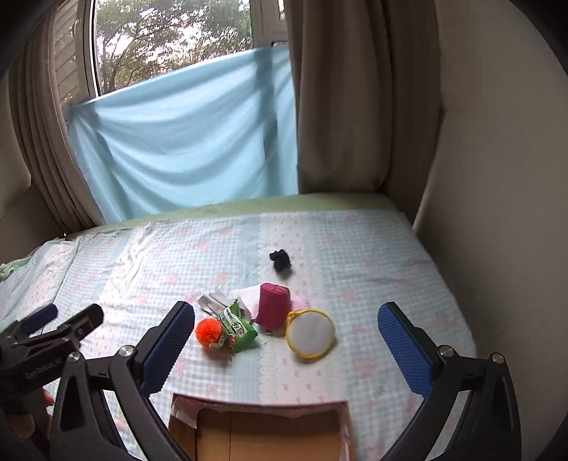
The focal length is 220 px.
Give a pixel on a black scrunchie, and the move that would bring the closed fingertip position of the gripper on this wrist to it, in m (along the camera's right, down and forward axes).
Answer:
(280, 260), offset (-0.011, 0.012, 0.461)

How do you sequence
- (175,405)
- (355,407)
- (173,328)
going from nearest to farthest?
(173,328) → (175,405) → (355,407)

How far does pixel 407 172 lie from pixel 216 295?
0.839 metres

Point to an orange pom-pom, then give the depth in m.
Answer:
[209, 330], 0.436 m

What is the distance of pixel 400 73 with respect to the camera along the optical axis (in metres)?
0.514

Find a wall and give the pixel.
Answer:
(497, 177)

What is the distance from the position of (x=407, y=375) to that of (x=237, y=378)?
44.0 cm

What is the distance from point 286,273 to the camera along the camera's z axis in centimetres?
60.5

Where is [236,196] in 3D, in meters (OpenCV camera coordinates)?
(-0.253, -0.240, 1.108)

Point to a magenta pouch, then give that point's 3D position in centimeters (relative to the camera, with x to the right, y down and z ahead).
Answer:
(272, 305), at (-2.6, 13.9, 46.6)

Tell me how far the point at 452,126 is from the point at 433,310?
640mm

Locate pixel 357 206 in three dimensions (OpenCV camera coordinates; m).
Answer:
(0.277, -0.135, 0.794)

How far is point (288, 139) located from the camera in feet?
3.046

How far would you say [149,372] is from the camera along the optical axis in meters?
0.061

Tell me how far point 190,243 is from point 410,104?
0.951 m

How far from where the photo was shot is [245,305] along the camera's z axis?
0.533 metres

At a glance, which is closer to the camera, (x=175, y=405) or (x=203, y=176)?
(x=175, y=405)

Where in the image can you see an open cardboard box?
(263, 436)

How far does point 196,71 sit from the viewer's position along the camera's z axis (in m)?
0.656

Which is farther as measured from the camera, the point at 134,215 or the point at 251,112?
the point at 134,215

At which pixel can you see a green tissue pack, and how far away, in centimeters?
(239,326), 45.9 centimeters

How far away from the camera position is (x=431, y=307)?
465 mm

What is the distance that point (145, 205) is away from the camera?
1078mm
